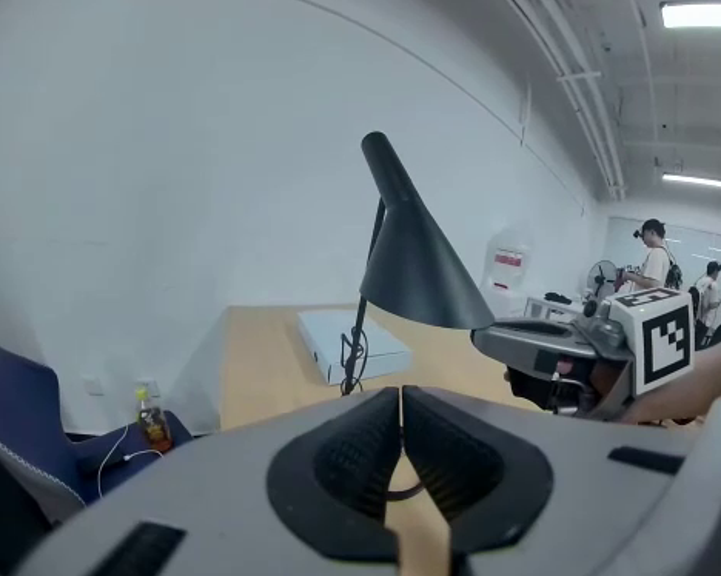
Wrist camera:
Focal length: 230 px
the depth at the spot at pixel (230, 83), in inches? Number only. 25.4
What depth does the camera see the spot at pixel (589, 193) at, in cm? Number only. 241.8
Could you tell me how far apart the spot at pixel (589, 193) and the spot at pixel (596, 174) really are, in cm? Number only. 65.5
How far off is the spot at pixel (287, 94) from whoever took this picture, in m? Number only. 0.745
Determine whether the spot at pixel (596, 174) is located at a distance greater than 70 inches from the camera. Yep.
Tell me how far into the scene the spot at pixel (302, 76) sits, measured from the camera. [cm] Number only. 73.8
